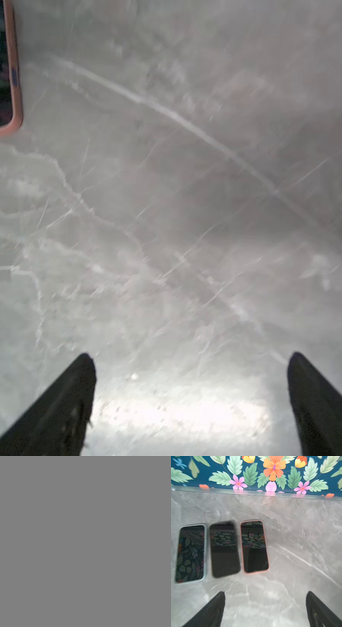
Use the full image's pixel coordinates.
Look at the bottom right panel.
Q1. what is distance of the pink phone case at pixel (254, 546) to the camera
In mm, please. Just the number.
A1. 278

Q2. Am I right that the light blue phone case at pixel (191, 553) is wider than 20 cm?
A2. Nope

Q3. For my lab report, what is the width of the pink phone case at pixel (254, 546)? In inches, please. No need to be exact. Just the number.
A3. 3

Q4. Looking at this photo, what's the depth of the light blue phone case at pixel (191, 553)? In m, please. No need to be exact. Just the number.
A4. 0.25

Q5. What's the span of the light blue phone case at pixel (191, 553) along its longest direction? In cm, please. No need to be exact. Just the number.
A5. 15

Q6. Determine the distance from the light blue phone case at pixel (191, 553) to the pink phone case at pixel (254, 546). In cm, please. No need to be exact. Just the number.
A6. 17

